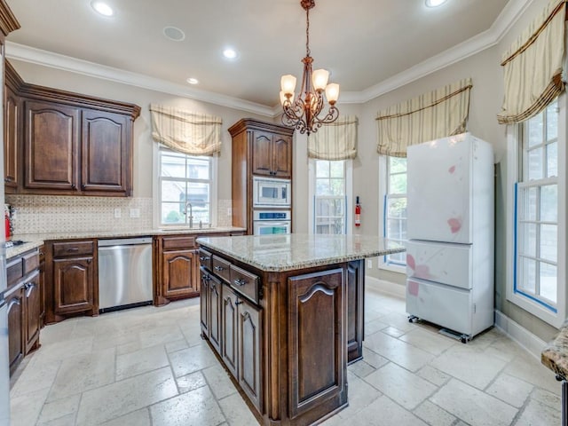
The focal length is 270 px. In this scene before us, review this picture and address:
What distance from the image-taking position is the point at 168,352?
7.67 feet

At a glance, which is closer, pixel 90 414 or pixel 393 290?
pixel 90 414

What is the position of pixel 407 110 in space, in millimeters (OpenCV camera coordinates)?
(1630, -1349, 3590)

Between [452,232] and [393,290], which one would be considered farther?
[393,290]

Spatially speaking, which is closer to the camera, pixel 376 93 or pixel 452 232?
pixel 452 232

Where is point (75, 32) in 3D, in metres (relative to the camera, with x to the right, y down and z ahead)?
(-2.15, -1.87, 2.82)

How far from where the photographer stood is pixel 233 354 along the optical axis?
1.85m

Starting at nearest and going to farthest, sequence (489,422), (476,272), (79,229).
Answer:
(489,422) → (476,272) → (79,229)

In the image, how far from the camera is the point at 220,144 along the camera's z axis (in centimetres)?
432

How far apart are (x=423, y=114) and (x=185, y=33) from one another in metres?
2.90

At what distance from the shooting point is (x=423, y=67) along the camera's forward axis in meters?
3.43

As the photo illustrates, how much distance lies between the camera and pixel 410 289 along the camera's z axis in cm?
297

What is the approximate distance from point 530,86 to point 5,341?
12.7 feet

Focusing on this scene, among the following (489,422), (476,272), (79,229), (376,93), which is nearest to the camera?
(489,422)

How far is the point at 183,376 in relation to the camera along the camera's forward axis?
2.00 m

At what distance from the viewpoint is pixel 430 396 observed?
5.88ft

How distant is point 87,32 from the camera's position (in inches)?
111

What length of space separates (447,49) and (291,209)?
2.85m

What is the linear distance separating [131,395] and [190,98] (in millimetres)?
3792

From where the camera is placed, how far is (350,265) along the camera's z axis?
6.81 ft

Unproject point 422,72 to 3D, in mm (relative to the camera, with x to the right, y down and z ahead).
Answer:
(1761, -1783, 3457)

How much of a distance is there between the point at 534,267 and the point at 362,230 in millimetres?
2070

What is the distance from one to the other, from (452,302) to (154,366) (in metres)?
2.67
